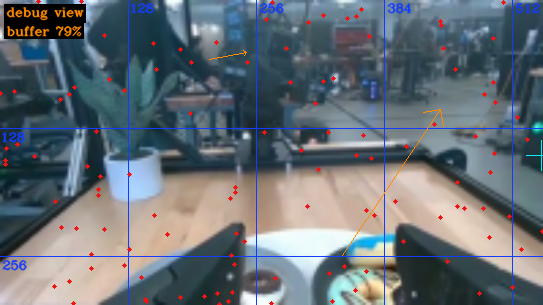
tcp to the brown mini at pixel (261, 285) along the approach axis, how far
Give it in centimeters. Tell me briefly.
19.8 centimetres forward.
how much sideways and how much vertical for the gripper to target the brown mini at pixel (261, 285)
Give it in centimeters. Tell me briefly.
It needs 3.4 centimetres to the left and 15.5 centimetres down.
